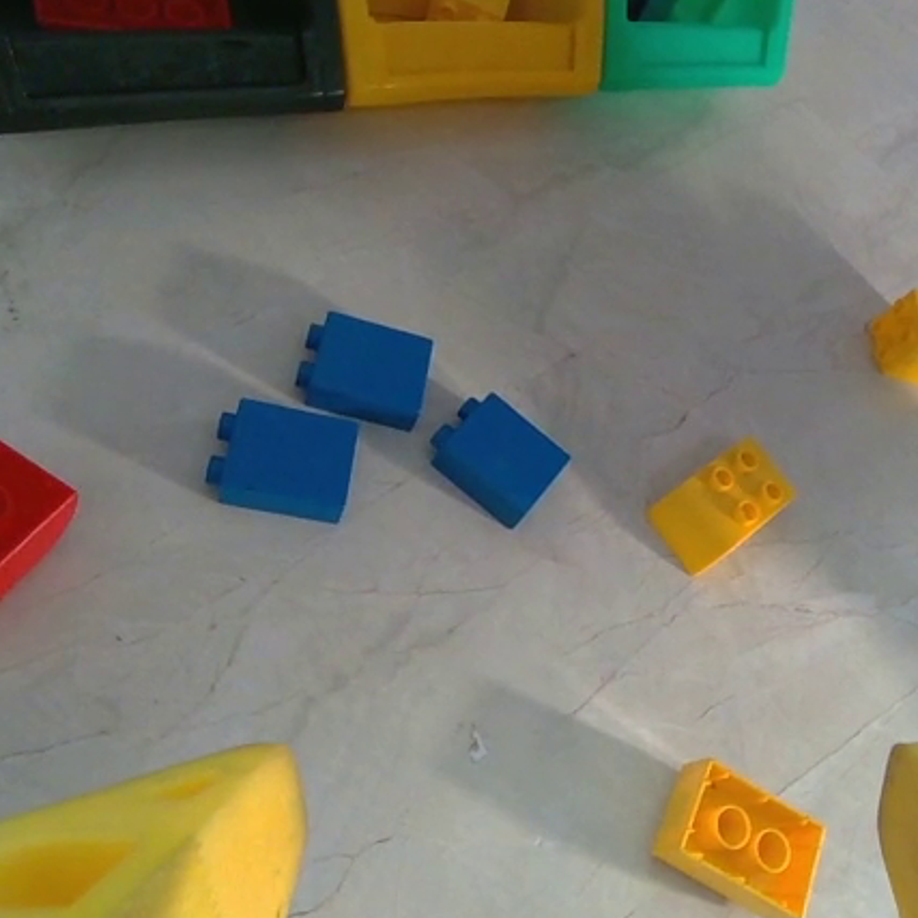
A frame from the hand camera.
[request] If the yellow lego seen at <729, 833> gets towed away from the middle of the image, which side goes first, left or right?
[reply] right
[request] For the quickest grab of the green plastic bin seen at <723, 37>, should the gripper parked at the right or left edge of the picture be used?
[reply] right
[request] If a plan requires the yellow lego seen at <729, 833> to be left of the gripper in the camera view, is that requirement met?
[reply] no
